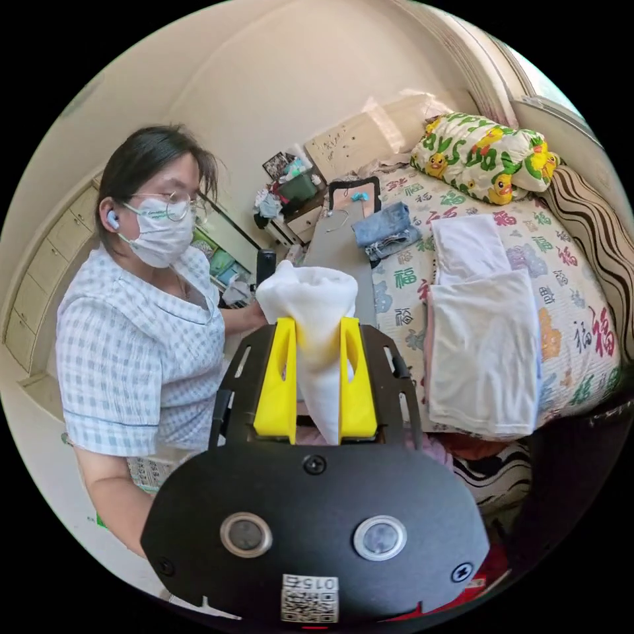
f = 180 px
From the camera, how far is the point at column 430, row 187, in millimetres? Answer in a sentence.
From where the picture was taken, the point at column 430, row 187 is about 844 millimetres away.
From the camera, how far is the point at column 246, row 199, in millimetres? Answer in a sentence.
From where the picture was taken, the point at column 246, row 199 is about 2211 millimetres away.
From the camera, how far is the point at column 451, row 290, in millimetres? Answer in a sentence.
From where the picture was taken, the point at column 451, row 290 is about 436 millimetres away.
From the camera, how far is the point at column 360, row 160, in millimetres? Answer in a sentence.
From where the picture was taken, the point at column 360, row 160 is about 1473 millimetres away.
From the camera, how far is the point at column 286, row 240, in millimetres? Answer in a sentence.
From where the picture was taken, the point at column 286, row 240 is about 2304 millimetres away.
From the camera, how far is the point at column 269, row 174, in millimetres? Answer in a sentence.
From where the picture was taken, the point at column 269, row 174 is about 1902 millimetres away.
